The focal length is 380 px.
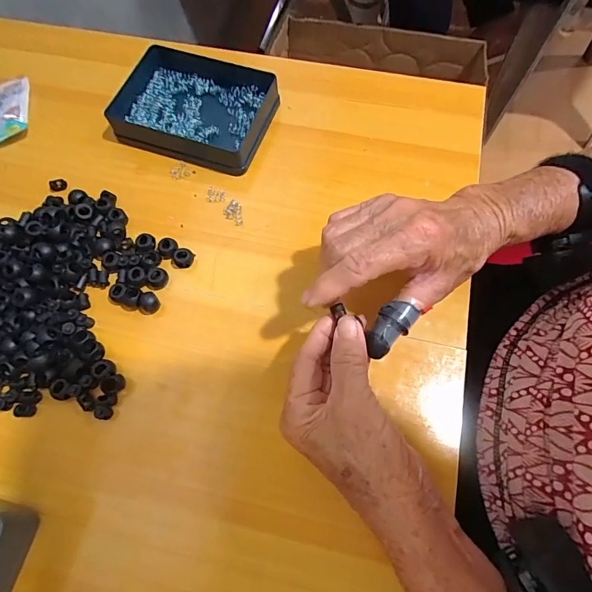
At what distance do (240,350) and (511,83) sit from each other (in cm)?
95.7

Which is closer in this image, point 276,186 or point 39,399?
point 39,399

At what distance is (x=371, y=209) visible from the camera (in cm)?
25.8

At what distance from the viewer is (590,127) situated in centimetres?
109.2

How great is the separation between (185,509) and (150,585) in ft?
0.17

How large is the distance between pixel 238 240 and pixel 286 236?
45 millimetres

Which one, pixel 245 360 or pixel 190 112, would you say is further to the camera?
pixel 190 112

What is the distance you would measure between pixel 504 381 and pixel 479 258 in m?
0.11

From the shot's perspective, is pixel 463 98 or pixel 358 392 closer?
pixel 358 392

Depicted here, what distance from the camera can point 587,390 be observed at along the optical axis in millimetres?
241

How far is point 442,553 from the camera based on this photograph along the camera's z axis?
0.664 ft

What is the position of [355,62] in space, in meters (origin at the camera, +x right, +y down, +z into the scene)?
(0.136, -0.532, 0.866)

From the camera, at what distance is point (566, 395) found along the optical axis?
0.875 ft

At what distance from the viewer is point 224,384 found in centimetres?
30.9

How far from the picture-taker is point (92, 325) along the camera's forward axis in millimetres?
326

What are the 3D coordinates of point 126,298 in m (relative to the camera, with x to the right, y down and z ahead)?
(-0.144, 0.002, 0.325)

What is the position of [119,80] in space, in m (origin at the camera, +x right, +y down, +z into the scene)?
(-0.201, -0.244, 0.432)

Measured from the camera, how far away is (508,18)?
932 mm

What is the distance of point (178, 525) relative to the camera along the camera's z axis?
0.27 m

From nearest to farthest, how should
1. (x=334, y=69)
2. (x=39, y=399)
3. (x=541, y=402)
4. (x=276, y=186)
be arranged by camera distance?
(x=541, y=402) → (x=39, y=399) → (x=276, y=186) → (x=334, y=69)

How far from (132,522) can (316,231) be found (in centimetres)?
27.5

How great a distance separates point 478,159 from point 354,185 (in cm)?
12.8

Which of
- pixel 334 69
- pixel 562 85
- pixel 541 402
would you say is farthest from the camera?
pixel 562 85
